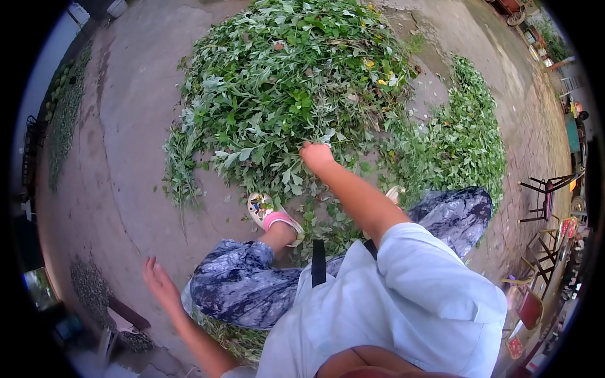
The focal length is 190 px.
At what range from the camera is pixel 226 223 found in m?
0.743

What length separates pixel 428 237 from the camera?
228mm

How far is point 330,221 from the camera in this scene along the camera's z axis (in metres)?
0.751

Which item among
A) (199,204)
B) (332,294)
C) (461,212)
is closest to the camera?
(332,294)

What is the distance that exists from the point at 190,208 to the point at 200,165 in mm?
191

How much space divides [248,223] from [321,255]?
0.398 metres

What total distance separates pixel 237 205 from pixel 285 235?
25.0 centimetres

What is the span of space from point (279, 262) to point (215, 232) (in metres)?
0.302

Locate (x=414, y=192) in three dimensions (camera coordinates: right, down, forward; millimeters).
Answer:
(425, 32, 679)

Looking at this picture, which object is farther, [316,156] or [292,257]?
[292,257]

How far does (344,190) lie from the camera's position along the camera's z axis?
0.391m

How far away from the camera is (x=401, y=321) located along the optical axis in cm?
14.0

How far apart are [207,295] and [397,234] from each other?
356 mm

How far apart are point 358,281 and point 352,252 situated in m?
0.137

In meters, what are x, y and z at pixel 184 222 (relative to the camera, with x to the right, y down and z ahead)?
(-0.548, 0.172, 0.733)

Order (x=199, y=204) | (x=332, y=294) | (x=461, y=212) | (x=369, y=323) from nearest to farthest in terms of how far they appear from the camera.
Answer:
(x=369, y=323)
(x=332, y=294)
(x=461, y=212)
(x=199, y=204)

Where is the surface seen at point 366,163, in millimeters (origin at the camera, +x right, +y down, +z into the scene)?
(241, -85, 750)

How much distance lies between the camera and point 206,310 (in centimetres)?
29.0

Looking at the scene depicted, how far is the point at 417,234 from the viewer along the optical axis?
23.8 centimetres

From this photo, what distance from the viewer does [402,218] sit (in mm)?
301

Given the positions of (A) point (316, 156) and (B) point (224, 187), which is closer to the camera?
(A) point (316, 156)

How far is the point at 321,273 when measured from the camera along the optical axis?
382 mm
